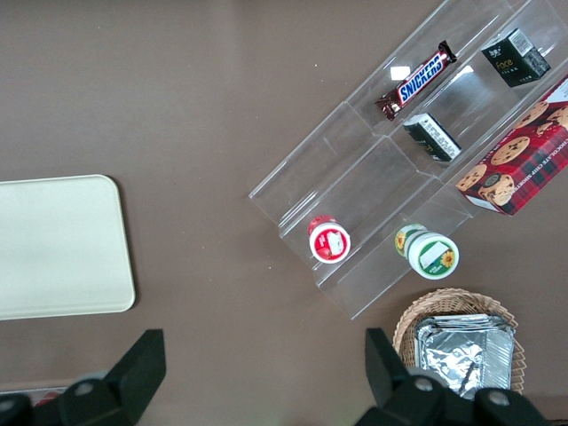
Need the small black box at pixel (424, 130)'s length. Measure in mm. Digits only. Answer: 76
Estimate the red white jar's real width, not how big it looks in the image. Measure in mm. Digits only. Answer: 48
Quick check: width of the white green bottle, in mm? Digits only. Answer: 47
